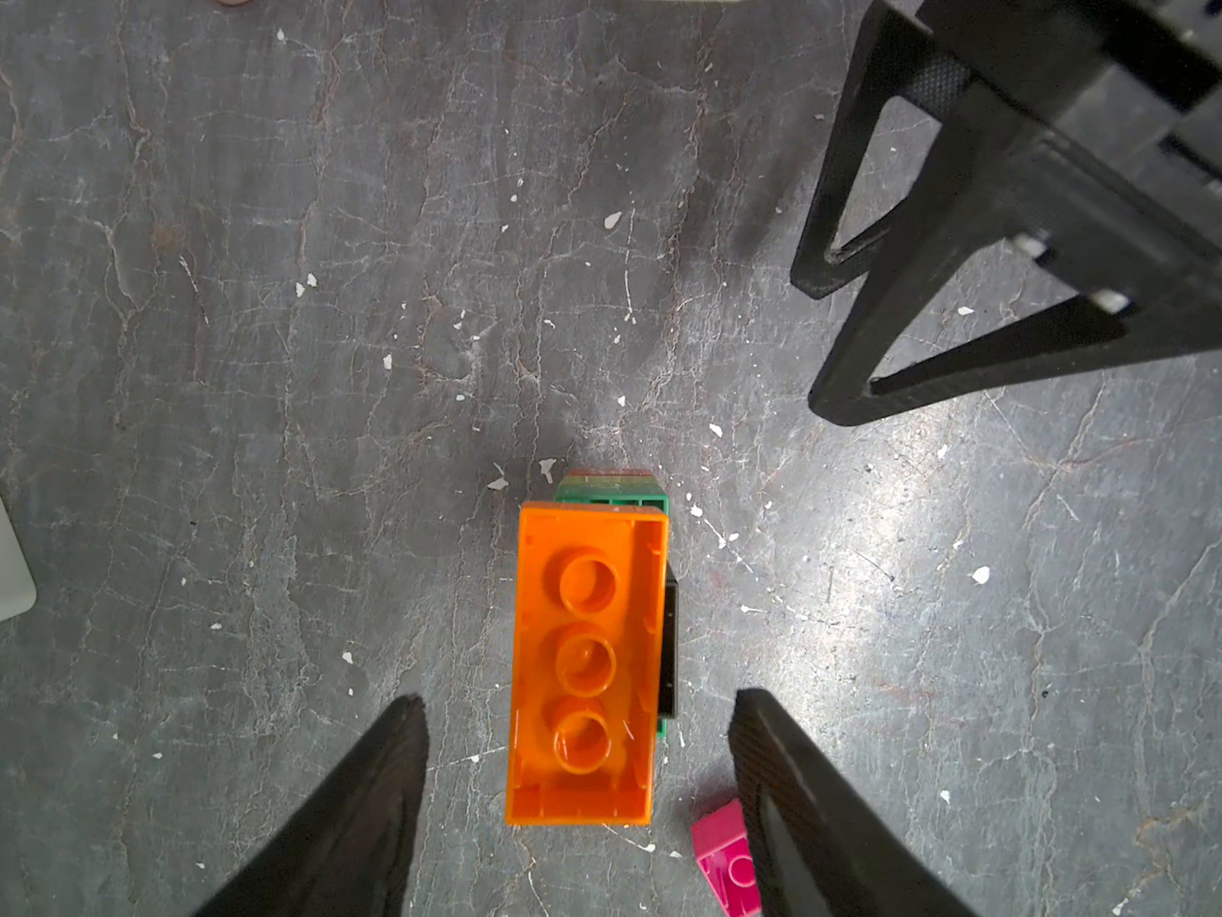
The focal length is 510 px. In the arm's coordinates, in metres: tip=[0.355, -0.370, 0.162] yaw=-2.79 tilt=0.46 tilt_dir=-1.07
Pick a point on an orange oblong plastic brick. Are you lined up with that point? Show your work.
Orange oblong plastic brick: pixel (593, 552)
Where the gripper would land: (585, 691)
Gap right in the image ≈ 0.002 m
Gap up in the image ≈ 0.027 m
Image right, in the arm's axes = (cos(yaw), sin(yaw)) = (cos(-2.79), sin(-2.79)) = (-0.939, -0.344)
Image up, in the arm's axes = (-sin(yaw), cos(yaw)) = (0.344, -0.939)
Move = gap right × image right + gap up × image up = 0.002 × (-0.939, -0.344) + 0.027 × (0.344, -0.939) = (0.007, -0.026) m
Goal = tip + move = (0.355, -0.370) + (0.007, -0.026) = (0.362, -0.396) m
Length of the move = √(0.007² + (-0.026)²) = 0.027 m
Lined up (within 0.02 m)? 0.027 ≥ 0.02, so no
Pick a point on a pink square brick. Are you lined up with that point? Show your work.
Pink square brick: pixel (721, 845)
Where the gripper would land: (585, 691)
Gap right in the image ≈ 0.052 m
Gap up in the image ≈ -0.117 m
Image right, in the arm's axes = (cos(yaw), sin(yaw)) = (cos(-2.79), sin(-2.79)) = (-0.939, -0.344)
Image up, in the arm's axes = (-sin(yaw), cos(yaw)) = (0.344, -0.939)
Move = gap right × image right + gap up × image up = 0.052 × (-0.939, -0.344) + (-0.117) × (0.344, -0.939) = (-0.089, 0.092) m
Goal = tip + move = (0.355, -0.370) + (-0.089, 0.092) = (0.266, -0.278) m
Length of the move = √((-0.089)² + 0.092²) = 0.128 m
Lined up (within 0.02 m)? 0.128 ≥ 0.02, so no
